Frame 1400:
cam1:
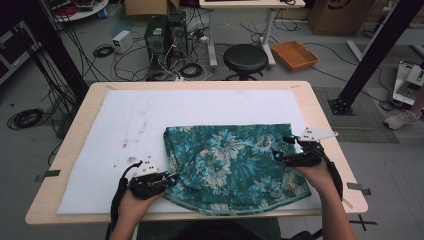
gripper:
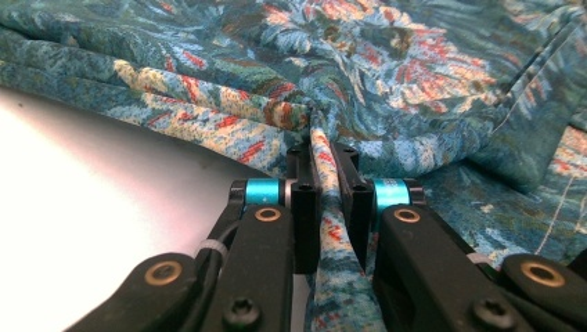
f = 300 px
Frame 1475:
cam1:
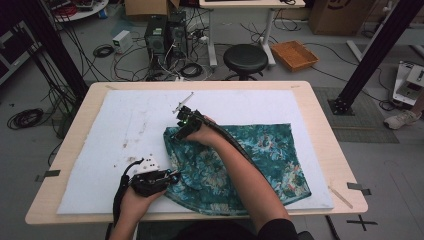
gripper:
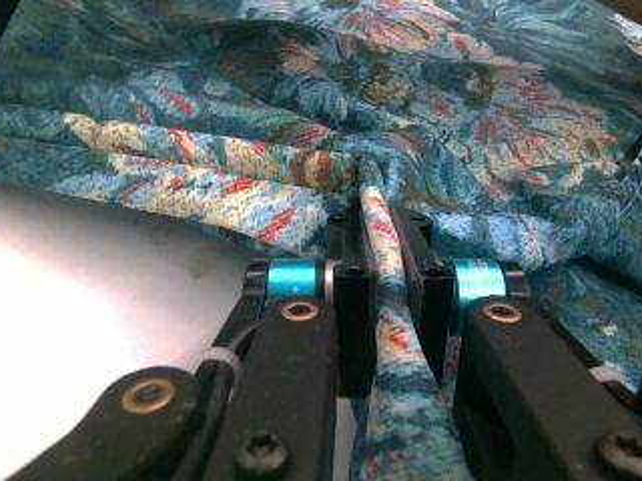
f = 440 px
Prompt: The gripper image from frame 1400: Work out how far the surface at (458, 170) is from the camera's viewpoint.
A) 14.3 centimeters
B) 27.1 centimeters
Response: A) 14.3 centimeters

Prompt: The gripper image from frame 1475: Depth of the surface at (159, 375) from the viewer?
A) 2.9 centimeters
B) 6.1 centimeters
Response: B) 6.1 centimeters

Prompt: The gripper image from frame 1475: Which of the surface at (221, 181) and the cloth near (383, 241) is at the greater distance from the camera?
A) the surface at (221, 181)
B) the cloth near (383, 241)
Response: A) the surface at (221, 181)

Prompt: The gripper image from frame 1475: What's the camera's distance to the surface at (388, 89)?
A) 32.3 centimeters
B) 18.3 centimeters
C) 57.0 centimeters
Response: B) 18.3 centimeters

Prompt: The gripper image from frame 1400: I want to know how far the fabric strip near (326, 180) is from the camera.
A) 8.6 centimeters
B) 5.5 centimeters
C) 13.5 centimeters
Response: A) 8.6 centimeters

